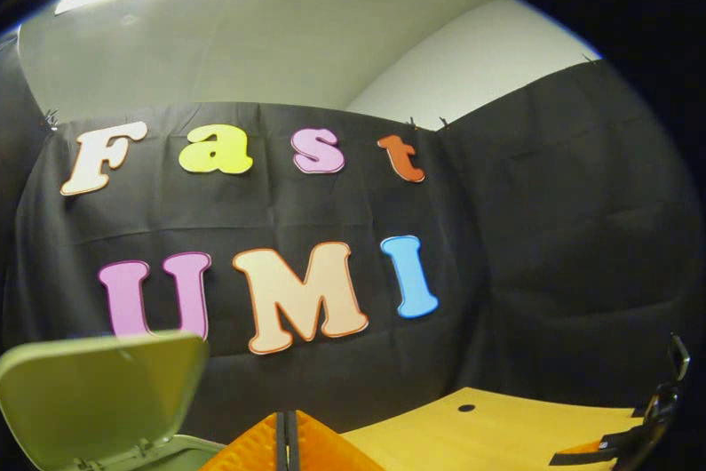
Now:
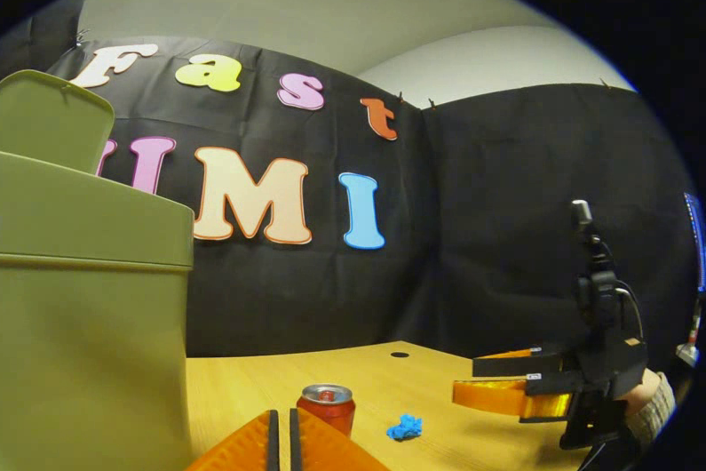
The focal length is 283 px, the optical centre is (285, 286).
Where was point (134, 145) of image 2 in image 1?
[167, 265]
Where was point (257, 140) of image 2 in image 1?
[291, 228]
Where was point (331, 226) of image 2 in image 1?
[383, 300]
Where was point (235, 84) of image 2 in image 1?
[248, 161]
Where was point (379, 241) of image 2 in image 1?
[433, 303]
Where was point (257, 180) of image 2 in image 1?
[302, 277]
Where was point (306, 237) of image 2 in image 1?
[363, 323]
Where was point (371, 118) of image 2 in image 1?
[394, 161]
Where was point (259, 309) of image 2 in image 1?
[334, 399]
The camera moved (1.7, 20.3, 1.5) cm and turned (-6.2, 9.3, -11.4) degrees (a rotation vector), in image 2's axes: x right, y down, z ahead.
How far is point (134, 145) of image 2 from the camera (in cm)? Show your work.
Match in image 1: (167, 265)
Lens distortion: too large to triangulate
Estimated depth ≈ 56.1 cm
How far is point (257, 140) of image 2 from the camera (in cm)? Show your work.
Match in image 1: (291, 228)
Lens distortion: too large to triangulate
Estimated depth ≈ 71.1 cm
